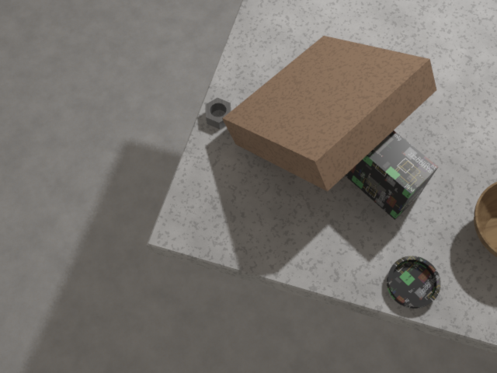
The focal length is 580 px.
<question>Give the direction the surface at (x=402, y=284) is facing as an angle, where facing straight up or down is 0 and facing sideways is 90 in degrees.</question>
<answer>0</answer>
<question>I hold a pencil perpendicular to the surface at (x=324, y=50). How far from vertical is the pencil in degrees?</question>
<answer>32</answer>
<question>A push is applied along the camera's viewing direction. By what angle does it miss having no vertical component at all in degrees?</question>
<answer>66</answer>
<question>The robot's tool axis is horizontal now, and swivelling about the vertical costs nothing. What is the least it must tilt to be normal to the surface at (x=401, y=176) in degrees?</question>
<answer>90</answer>
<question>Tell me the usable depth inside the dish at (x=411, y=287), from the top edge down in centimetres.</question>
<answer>1.0</answer>
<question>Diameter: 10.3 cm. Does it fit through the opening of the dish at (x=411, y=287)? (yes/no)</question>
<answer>No</answer>
